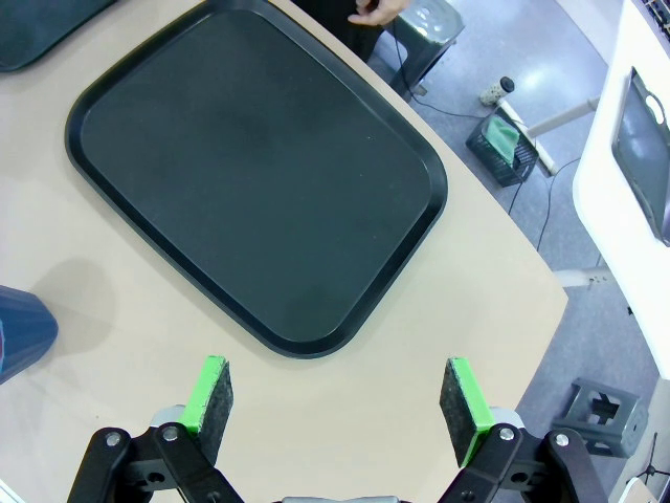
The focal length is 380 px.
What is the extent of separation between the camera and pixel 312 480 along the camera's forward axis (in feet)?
1.080

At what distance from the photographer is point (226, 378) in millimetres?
130

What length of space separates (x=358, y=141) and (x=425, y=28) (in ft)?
3.033

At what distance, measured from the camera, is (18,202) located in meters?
0.261

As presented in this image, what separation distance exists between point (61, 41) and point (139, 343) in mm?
333

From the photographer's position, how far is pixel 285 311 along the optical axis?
33.5 cm

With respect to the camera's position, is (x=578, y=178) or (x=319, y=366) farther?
(x=578, y=178)

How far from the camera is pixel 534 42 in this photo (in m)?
1.875

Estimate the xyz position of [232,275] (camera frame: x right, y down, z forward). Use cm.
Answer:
(-9.0, 1.3, 32.3)

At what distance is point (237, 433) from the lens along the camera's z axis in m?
0.312

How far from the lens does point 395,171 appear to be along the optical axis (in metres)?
0.386

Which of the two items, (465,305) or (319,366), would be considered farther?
(465,305)

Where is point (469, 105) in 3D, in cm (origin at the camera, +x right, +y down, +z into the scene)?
(62.3, -72.0, 159.7)

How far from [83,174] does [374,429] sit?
0.366 m

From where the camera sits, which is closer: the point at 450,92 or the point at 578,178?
the point at 578,178

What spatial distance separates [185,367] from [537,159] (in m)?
1.805

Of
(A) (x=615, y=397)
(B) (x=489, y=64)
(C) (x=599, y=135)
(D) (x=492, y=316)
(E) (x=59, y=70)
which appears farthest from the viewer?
(B) (x=489, y=64)

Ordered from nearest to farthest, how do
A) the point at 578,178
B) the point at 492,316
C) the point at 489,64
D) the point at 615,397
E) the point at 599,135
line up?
the point at 492,316
the point at 578,178
the point at 599,135
the point at 615,397
the point at 489,64

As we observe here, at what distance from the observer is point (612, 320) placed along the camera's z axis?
1858mm

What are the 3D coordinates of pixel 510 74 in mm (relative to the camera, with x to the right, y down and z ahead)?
(942, -998, 1731)

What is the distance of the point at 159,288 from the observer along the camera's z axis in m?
0.303

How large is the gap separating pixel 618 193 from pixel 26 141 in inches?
34.77

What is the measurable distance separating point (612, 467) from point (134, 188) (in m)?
2.934
